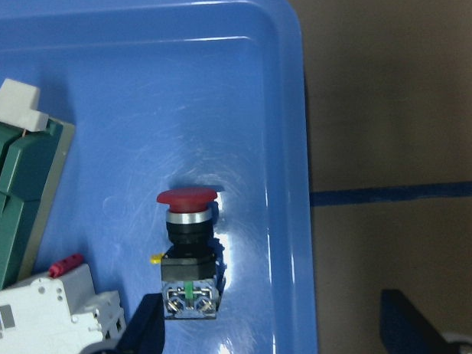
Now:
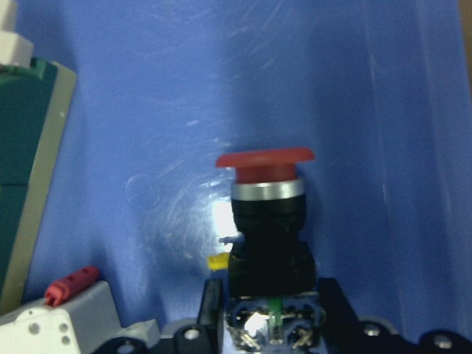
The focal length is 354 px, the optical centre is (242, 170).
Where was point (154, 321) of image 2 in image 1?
[116, 291]
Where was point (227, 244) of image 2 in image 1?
[166, 245]
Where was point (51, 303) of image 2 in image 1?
[52, 275]
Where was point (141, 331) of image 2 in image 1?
[108, 297]
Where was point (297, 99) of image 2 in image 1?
[217, 155]
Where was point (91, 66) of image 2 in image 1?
[84, 122]
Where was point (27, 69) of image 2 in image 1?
[44, 130]
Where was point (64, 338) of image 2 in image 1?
[59, 297]
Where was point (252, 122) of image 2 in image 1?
[188, 168]
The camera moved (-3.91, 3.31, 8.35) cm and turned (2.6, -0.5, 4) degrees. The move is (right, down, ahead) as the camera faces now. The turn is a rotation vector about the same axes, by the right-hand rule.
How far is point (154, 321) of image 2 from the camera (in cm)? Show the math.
Match in image 1: (116, 291)
Lens distortion: small
Without the rotation = (116, 291) rotated by (-2.6, 0.5, -4) degrees = (127, 317)
Disparity in x = 127 − 154 = -27 px
Pixels from centre = 127 − 242 = -115 px
Depth = (focal length × move right − pixels from centre × move ahead) / disparity = (354 × (-3.91) − (-115) × 8.35) / (-27) = (-1384.14 − (-960.25)) / (-27) = -423.89 / (-27) = 15.7 cm
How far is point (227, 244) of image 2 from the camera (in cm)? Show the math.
Match in image 1: (166, 245)
Lens distortion: small
Without the rotation = (166, 245) rotated by (-2.6, 0.5, -4) degrees = (174, 267)
Disparity in x = 174 − 227 = -53 px
Pixels from centre = 174 − 242 = -68 px
Depth = (focal length × move right − pixels from centre × move ahead) / disparity = (354 × (-3.91) − (-68) × 8.35) / (-53) = (-1384.14 − (-567.8)) / (-53) = -816.34 / (-53) = 15.4 cm
